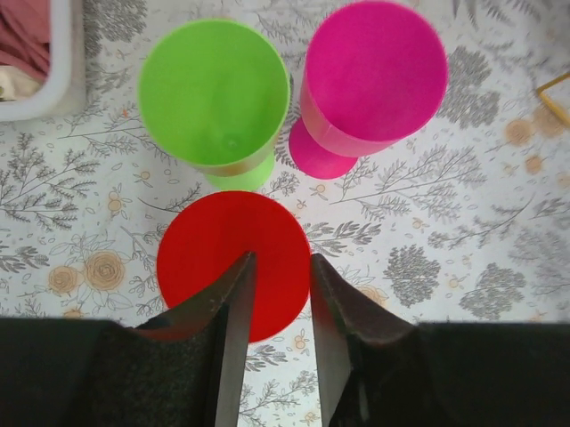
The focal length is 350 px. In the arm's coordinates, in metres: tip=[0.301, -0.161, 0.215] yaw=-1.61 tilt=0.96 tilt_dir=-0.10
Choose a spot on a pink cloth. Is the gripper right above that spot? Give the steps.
Pink cloth: at (24, 18)
Going straight down, the gripper lands at: (273, 258)
Gap right in the image ≈ -0.173 m
Gap up in the image ≈ 0.166 m
Image right, in the arm's axes = (cos(yaw), sin(yaw)) = (cos(-1.61), sin(-1.61)) = (-0.039, -0.999)
Image up, in the arm's axes = (-sin(yaw), cos(yaw)) = (0.999, -0.039)
Move = gap right × image right + gap up × image up = -0.173 × (-0.039, -0.999) + 0.166 × (0.999, -0.039) = (0.173, 0.166) m
New position = tip + move = (0.301, -0.161) + (0.173, 0.166) = (0.474, 0.005) m
Distance to move = √(0.173² + 0.166²) = 0.240 m
Lined up (within 0.02 m)? 0.240 ≥ 0.02, so no
